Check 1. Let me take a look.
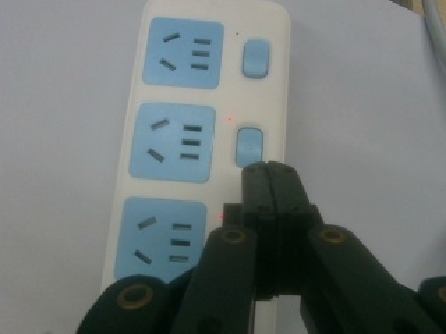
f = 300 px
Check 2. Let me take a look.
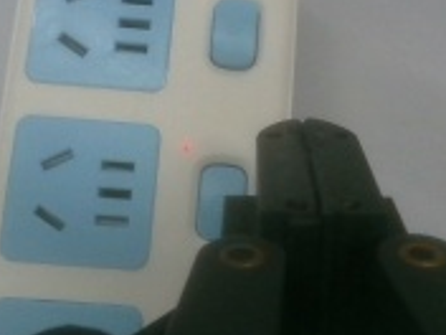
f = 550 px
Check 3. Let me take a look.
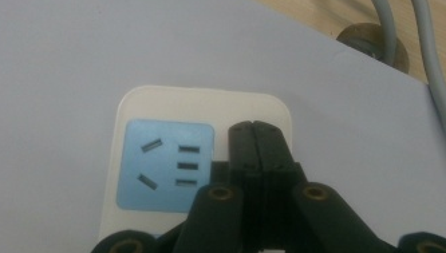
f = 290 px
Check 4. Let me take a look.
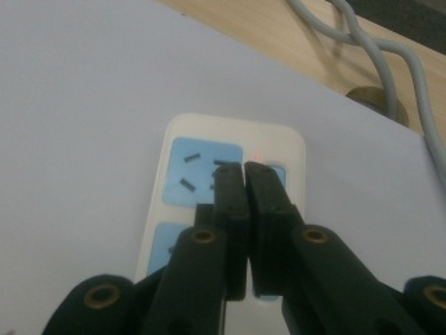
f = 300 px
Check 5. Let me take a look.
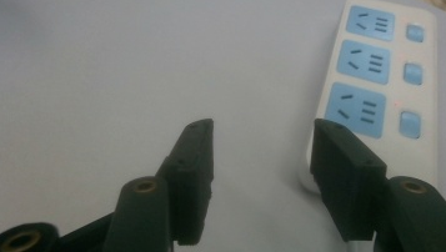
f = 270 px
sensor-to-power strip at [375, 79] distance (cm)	17.3
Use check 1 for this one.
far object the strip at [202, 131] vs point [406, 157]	point [406, 157]
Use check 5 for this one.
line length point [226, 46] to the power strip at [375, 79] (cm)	12.2
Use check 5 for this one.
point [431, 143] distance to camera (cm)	14.9
